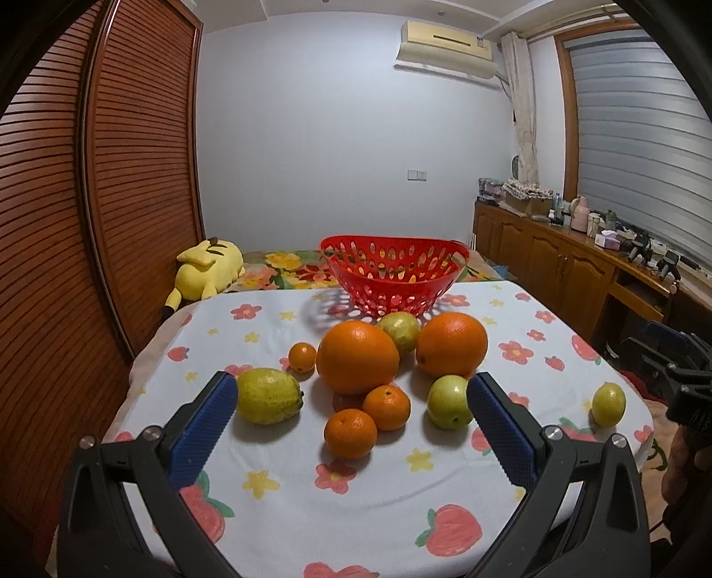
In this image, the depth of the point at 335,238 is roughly 498 millimeters.
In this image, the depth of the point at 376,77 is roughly 1692 millimeters.
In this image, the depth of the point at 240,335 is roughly 385 millimeters.
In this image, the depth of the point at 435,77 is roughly 1710 millimeters.
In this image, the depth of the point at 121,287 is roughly 600 millimeters.
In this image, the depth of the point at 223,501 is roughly 160 millimeters.
